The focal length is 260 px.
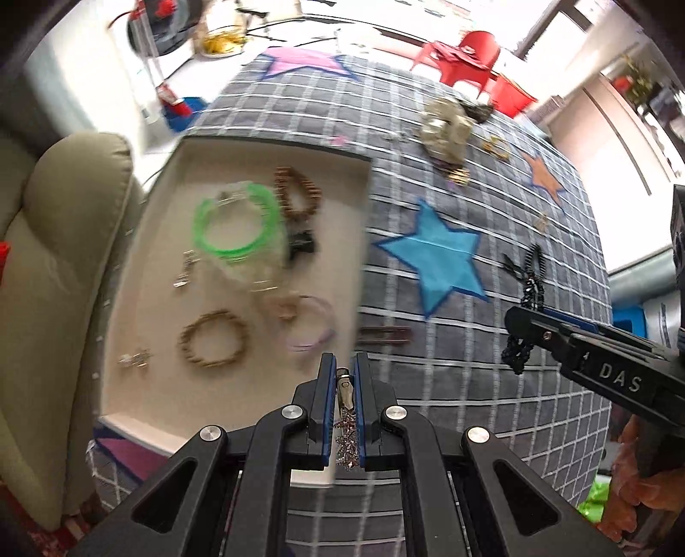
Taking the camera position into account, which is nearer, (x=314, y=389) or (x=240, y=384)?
(x=314, y=389)

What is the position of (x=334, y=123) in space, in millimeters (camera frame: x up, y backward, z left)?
(215, -286, 14)

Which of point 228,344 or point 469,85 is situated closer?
point 228,344

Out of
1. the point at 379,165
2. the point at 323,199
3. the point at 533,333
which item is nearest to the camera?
the point at 533,333

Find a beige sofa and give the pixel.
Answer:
(38, 265)

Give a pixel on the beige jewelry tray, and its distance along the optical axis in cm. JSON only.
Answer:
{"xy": [141, 274], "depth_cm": 19.7}

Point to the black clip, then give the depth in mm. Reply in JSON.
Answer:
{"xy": [528, 295], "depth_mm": 174}

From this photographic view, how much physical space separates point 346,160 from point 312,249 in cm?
9.9

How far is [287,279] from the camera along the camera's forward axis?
0.225 meters

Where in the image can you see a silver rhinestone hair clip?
(345, 422)

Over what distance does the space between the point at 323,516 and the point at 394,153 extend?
1.309 ft

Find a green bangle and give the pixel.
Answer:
(233, 222)

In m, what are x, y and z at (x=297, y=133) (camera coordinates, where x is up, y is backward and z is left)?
(0.192, -0.272, 0.058)

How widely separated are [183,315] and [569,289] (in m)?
0.496

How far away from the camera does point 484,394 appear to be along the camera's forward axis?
0.233 m

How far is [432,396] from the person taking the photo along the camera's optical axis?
225mm

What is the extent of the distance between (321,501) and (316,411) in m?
0.182

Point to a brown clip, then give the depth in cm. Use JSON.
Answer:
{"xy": [383, 334], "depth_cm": 23.1}

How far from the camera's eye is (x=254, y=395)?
0.646ft

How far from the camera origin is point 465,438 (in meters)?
0.063

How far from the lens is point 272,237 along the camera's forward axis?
0.751ft

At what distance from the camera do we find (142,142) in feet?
2.569

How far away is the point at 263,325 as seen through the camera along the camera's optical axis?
21.1cm
